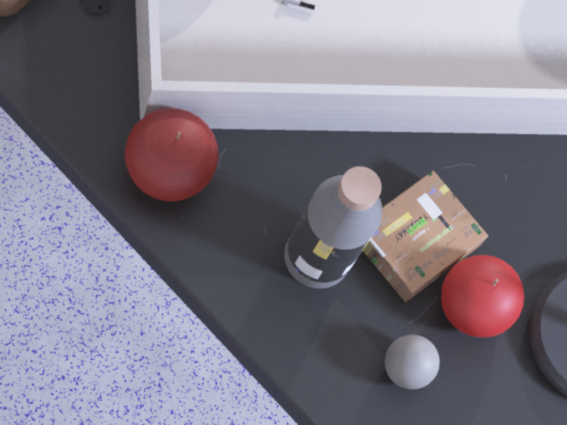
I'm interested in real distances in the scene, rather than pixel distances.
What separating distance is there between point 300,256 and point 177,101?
15.6cm

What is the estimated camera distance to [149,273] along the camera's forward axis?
2493 millimetres

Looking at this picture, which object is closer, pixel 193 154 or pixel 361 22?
pixel 193 154

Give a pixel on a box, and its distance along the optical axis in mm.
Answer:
[422, 236], 1542 mm

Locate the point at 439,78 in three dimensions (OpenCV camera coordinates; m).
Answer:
(0.132, -0.113, 1.620)

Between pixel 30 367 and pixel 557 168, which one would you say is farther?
pixel 30 367

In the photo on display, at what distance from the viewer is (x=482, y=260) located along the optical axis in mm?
1514

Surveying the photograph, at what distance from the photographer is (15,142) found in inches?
99.26

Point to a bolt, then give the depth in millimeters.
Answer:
(299,3), 1612 millimeters

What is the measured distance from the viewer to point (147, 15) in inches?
59.69

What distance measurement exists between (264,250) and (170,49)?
0.618ft

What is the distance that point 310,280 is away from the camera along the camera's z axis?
1.521 meters

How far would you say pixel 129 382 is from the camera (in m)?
2.436

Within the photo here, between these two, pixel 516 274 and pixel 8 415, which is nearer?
pixel 516 274

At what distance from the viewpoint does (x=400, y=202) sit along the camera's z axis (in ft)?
5.081

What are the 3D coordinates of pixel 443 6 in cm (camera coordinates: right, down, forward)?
(13.7, -17.7, 164.5)

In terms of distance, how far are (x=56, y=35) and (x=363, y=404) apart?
39.3cm

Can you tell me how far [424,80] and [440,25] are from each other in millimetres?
55

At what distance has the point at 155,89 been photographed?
58.58 inches
